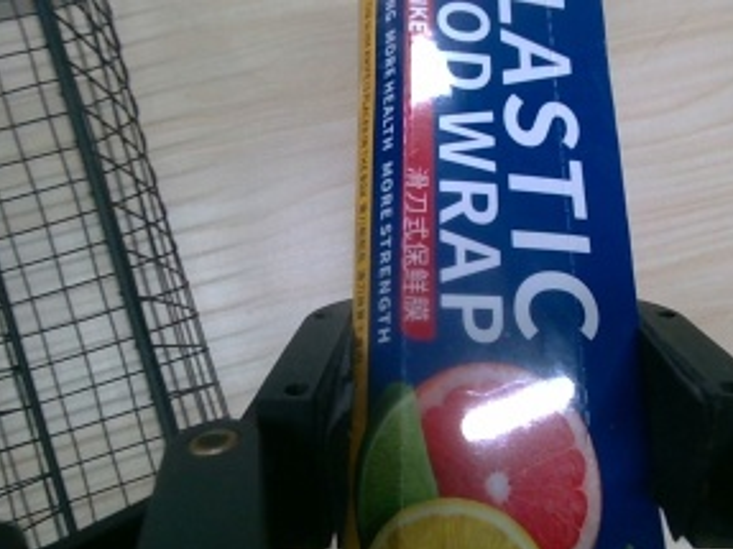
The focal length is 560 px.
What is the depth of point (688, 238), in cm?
28.1
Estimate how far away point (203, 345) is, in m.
0.247
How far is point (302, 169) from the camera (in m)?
0.257
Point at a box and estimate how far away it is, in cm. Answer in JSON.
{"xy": [501, 517], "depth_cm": 7.4}
